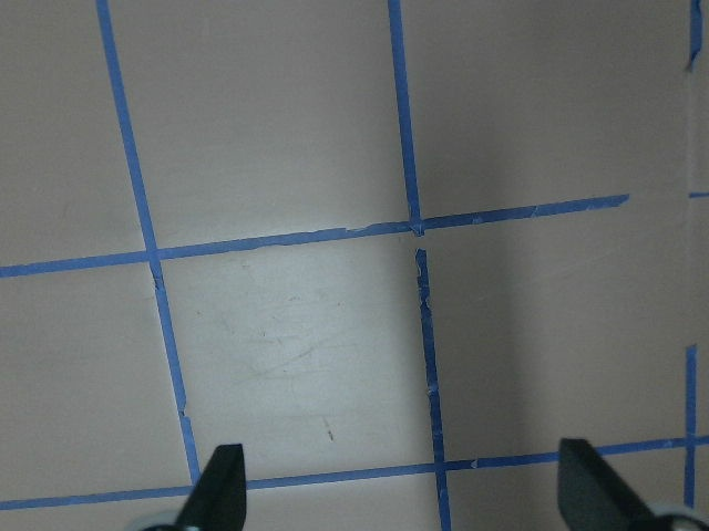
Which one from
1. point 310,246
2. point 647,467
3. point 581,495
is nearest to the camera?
point 581,495

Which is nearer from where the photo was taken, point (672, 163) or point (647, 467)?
point (672, 163)

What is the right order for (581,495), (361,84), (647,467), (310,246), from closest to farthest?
(581,495) < (361,84) < (310,246) < (647,467)

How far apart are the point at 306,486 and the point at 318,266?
0.737 feet

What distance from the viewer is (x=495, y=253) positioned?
1.506 ft

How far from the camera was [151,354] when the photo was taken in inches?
19.05

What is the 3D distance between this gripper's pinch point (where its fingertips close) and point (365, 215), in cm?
31.1

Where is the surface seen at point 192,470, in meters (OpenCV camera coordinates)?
(-0.166, 0.205, 0.508)

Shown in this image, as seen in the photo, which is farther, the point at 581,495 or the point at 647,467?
the point at 647,467

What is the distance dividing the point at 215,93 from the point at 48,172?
0.17 m

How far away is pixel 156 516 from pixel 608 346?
47.5cm

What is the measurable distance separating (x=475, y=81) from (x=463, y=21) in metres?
0.05

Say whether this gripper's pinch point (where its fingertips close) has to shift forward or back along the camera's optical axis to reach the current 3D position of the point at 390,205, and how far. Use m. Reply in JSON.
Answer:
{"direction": "forward", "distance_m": 0.291}

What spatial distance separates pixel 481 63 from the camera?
0.43 m

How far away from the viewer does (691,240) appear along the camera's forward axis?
0.45m

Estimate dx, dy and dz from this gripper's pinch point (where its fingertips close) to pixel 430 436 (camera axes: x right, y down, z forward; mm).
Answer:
(57, 108, 336)

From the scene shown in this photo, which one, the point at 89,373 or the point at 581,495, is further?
the point at 89,373

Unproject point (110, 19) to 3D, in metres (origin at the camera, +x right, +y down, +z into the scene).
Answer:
(-0.207, -0.204, 0.423)

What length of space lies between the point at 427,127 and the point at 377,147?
0.05 m

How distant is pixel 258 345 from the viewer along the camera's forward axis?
0.48 m

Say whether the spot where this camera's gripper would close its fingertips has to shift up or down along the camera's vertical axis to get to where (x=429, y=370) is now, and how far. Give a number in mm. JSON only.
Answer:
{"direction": "down", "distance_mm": 41}

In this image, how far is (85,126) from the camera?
0.44m

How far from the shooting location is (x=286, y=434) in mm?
498

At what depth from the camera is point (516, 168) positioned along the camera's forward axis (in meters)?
0.44

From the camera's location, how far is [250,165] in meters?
0.45

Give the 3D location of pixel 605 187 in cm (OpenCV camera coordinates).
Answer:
(21.4, -6.7, 44.6)

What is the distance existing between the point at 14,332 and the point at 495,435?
468mm
